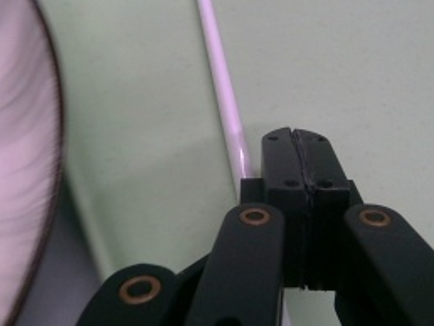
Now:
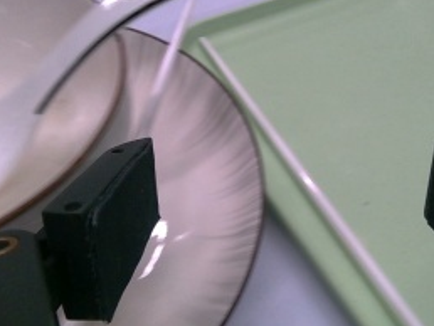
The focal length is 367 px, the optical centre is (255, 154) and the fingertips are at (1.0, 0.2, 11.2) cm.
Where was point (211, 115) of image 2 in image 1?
[19, 68]
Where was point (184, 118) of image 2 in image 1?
out of view
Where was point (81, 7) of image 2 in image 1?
out of view
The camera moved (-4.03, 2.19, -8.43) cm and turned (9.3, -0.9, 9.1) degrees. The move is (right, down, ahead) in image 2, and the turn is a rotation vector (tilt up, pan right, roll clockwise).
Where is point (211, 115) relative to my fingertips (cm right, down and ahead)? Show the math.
Match in image 1: (19, 68)
Lens distortion: small
Without the rotation = (19, 68) rotated by (-9.3, 0.9, -9.1) degrees = (25, 166)
Disparity in x = 25 − 211 = -186 px
Pixels from centre = 25 − 255 = -230 px
Depth = (focal length × move right − pixels from centre × move ahead) ÷ disparity = (367 × (-4.03) − (-230) × (-8.43)) ÷ (-186) = (-1479.01 − 1938.9) ÷ (-186) = -3417.91 ÷ (-186) = 18.4 cm
Right of the camera = (x − centre x) × depth ÷ focal length = (211 − 255) × 18.4 ÷ 367 = -2.2 cm
Down from the camera = (y − centre y) × depth ÷ focal length = (115 − 154) × 18.4 ÷ 367 = -2.0 cm
From the fingertips = (right, down, depth) − fingertips = (-2.2, -2.0, 18.4) − (1.0, 0.2, 11.2) = (-3.2, -2.2, 7.2) cm
Between the fingers? no
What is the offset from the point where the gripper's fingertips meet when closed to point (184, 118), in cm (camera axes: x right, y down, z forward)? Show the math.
Match in image 1: out of view, so can't triangulate
Estimated depth ≈ 18.4 cm
Right of the camera = (x − centre x) × depth ÷ focal length = (184 − 255) × 18.4 ÷ 367 = -3.6 cm
Down from the camera = (y − centre y) × depth ÷ focal length = (118 − 154) × 18.4 ÷ 367 = -1.8 cm
From the fingertips = (right, down, depth) − fingertips = (-3.6, -1.8, 18.4) − (1.0, 0.2, 11.2) = (-4.6, -2.0, 7.2) cm
Between the fingers? no
